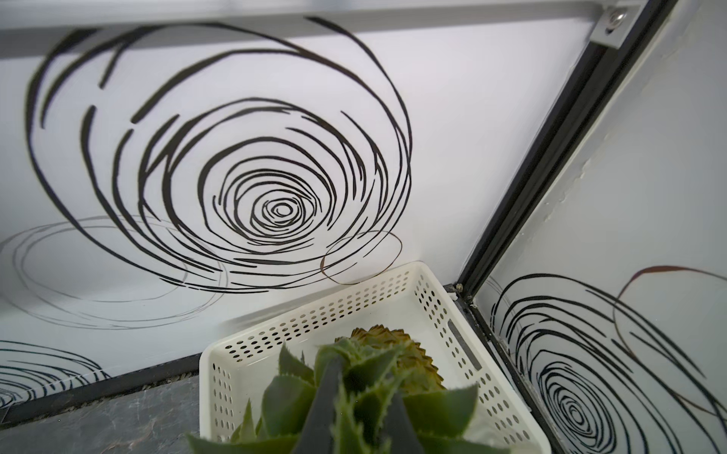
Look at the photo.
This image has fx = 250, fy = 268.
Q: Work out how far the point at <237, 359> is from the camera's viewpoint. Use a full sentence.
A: The point at <237, 359> lies at roughly 36.4 centimetres from the camera.
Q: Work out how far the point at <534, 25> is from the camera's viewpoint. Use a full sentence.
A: The point at <534, 25> lies at roughly 21.1 centimetres from the camera.
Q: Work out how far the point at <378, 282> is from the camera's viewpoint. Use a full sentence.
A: The point at <378, 282> lies at roughly 40.5 centimetres from the camera.
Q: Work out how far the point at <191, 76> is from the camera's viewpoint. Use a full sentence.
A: The point at <191, 76> lies at roughly 17.3 centimetres from the camera.
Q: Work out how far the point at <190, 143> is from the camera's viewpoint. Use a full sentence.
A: The point at <190, 143> lies at roughly 20.2 centimetres from the camera.
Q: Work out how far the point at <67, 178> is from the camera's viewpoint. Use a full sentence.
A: The point at <67, 178> lies at roughly 19.5 centimetres from the camera.
